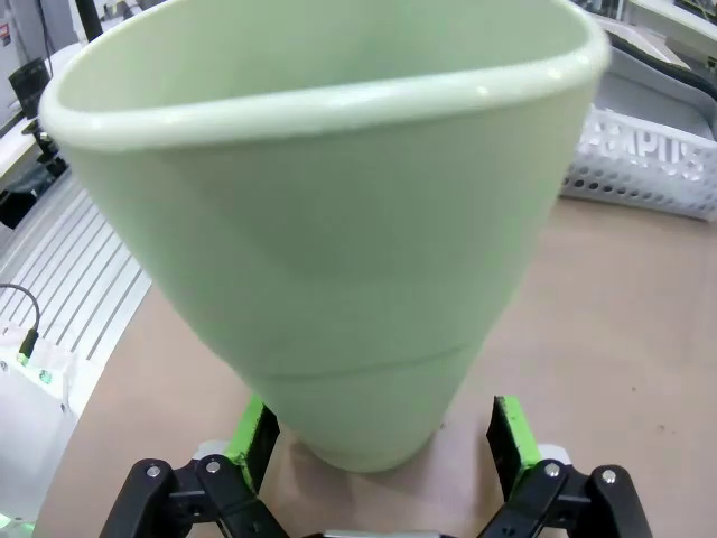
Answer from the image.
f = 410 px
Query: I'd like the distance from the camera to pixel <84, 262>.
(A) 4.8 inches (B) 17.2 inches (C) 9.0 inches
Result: B
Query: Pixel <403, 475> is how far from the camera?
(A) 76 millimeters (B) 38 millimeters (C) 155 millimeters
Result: C
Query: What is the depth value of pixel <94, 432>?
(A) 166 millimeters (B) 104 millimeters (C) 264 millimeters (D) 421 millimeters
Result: A
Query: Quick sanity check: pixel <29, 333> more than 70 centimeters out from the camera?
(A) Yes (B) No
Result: B
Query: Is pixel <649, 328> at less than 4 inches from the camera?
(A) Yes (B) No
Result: B
